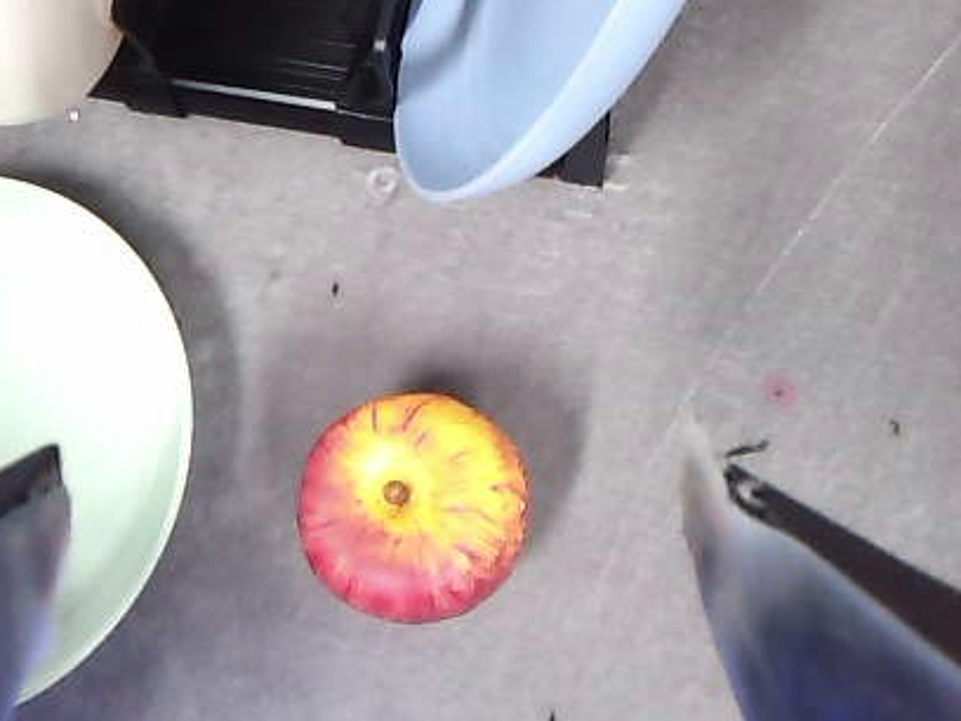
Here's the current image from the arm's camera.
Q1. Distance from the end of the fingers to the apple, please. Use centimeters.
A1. 18.5 centimetres

